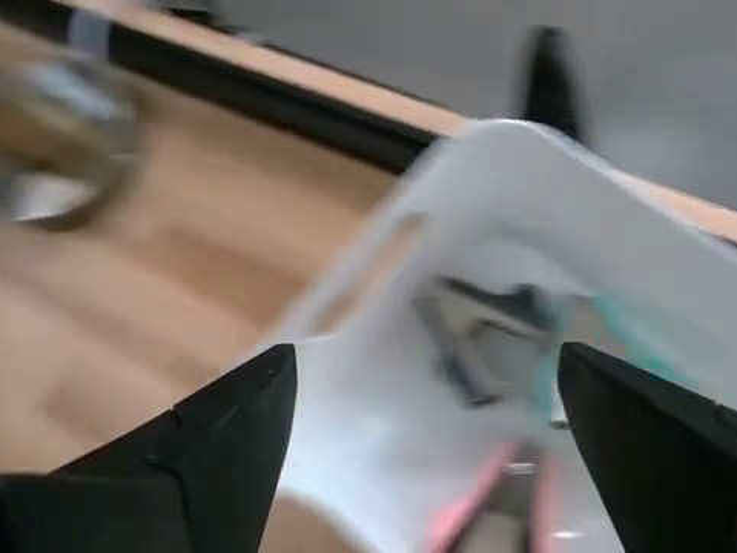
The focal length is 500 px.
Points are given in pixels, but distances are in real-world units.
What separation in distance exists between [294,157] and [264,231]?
0.140 feet

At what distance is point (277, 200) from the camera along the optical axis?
10.15 inches

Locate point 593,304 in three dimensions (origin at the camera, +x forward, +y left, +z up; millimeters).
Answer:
(197, -91, -11)

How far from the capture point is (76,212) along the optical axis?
0.877ft

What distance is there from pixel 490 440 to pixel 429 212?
0.099m

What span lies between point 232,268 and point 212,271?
1.1cm

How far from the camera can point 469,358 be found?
0.634 feet

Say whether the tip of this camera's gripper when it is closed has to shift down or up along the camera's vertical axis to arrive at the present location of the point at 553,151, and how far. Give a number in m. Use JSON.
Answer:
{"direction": "up", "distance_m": 0.057}

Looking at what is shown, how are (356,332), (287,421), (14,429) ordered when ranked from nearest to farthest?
1. (287,421)
2. (356,332)
3. (14,429)

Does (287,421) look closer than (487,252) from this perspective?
Yes

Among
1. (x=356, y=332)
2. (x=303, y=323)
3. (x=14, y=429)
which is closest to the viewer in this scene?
(x=303, y=323)

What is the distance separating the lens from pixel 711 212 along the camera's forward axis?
216 millimetres

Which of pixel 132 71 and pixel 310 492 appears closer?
pixel 310 492

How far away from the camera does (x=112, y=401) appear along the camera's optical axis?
0.799 ft

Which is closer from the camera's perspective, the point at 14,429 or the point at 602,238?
the point at 602,238

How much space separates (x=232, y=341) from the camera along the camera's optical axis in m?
0.241

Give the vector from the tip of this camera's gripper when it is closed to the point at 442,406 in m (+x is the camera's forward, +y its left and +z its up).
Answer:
(0.101, -0.017, -0.037)

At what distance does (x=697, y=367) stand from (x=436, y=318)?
0.104 m

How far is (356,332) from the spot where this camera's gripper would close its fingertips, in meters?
0.093

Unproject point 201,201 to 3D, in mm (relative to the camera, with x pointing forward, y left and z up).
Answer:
(266, 88, 39)

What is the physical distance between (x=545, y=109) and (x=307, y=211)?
4.77 inches

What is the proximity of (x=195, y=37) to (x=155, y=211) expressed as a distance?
10.4 cm

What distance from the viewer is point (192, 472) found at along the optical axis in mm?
62

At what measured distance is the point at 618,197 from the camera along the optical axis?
5.77 inches

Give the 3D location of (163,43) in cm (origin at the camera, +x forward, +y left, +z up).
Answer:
(28.1, 11.5, 13.1)

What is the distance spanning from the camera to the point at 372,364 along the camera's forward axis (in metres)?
0.219

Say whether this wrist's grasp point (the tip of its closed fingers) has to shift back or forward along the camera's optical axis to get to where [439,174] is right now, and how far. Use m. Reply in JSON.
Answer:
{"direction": "forward", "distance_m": 0.051}
